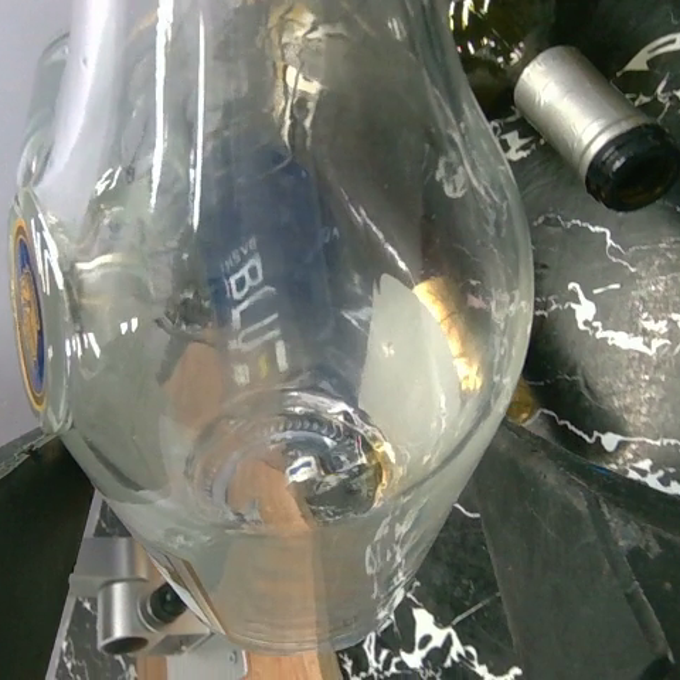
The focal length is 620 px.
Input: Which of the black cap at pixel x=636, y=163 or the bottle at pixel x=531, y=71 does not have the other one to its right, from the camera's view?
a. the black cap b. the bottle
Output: a
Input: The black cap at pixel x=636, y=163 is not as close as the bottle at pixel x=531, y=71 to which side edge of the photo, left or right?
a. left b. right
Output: a
